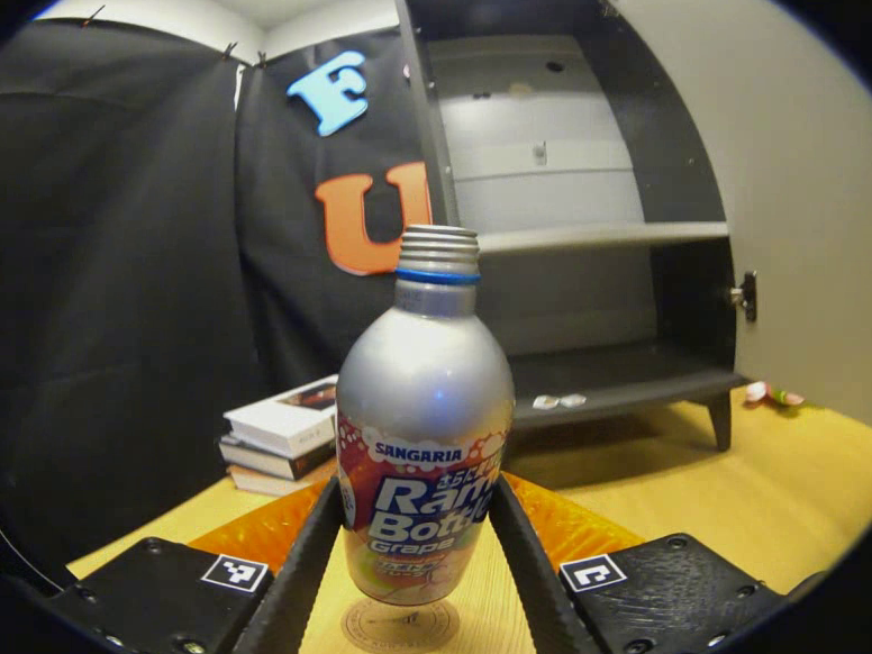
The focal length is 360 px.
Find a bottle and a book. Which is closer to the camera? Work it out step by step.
Bottle: pixel (426, 384), depth ≈ 9.0 cm
Book: pixel (281, 424), depth ≈ 39.6 cm
Depths: 9.0 < 39.6
Closer to the camera: bottle
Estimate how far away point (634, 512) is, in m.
0.280
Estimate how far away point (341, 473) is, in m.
0.109
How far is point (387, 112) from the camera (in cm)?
79.7
